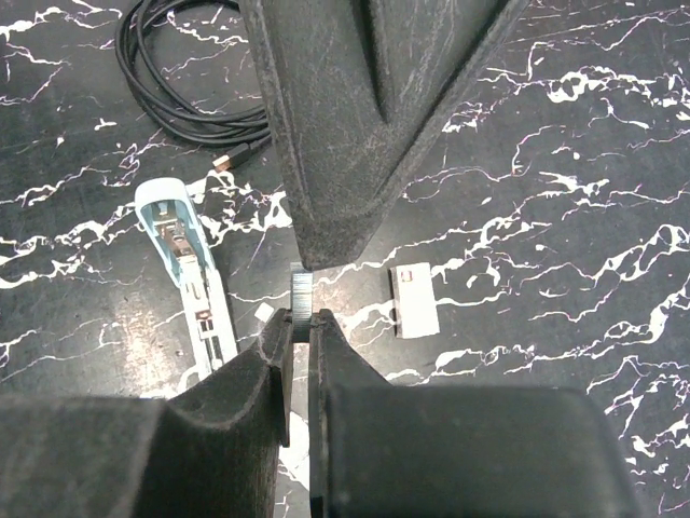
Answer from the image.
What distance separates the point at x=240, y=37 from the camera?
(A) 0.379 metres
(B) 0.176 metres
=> (A)
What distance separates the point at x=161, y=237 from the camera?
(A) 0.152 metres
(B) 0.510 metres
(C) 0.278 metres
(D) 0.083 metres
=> (C)
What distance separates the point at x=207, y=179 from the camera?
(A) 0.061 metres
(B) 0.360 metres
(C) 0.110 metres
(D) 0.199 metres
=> (B)
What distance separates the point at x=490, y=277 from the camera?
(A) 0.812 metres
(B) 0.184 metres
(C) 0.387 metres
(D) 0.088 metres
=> (C)
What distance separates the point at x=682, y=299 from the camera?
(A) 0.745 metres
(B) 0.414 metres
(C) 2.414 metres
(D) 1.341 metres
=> (B)
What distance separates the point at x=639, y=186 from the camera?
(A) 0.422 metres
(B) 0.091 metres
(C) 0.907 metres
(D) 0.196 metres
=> (A)
